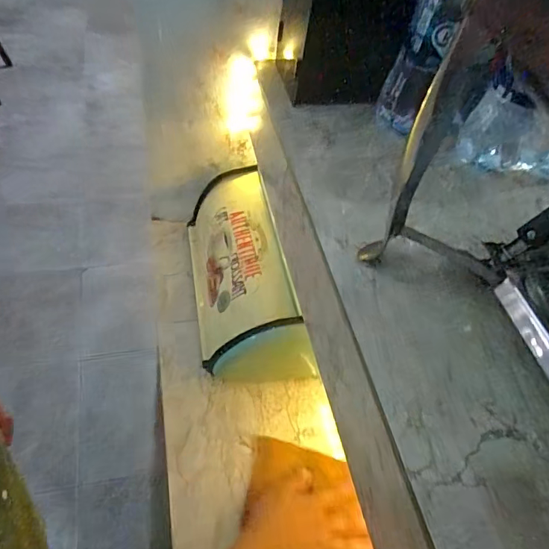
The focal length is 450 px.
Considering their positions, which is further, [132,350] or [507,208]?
[132,350]

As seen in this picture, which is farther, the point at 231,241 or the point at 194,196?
the point at 194,196

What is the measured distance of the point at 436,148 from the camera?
49.4cm

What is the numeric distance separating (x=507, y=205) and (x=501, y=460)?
336 millimetres

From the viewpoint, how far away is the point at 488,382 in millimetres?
346

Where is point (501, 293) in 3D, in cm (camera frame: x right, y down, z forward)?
(18.2, 1.6, 38.2)

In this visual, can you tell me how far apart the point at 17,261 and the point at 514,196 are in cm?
75.1

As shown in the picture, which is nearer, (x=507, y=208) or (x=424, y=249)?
(x=424, y=249)

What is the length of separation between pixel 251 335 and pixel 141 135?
1.213ft

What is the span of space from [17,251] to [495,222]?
0.734 metres

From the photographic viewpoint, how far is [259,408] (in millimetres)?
638

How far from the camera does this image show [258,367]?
2.016 ft

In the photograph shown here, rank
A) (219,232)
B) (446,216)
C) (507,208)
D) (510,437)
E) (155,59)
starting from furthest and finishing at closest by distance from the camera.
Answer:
(219,232) > (155,59) > (507,208) > (446,216) > (510,437)

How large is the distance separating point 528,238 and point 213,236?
17.60 inches

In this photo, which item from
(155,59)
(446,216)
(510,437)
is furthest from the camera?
(155,59)

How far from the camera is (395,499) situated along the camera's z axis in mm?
311

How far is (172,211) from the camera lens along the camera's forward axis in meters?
0.812

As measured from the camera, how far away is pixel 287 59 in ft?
2.100

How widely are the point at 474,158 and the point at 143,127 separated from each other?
468mm

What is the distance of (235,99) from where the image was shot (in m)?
0.689

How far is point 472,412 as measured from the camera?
13.03 inches

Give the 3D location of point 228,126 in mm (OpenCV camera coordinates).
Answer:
(-80, -240, 729)

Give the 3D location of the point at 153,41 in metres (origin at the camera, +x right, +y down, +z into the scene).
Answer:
(-0.165, -0.312, 0.598)
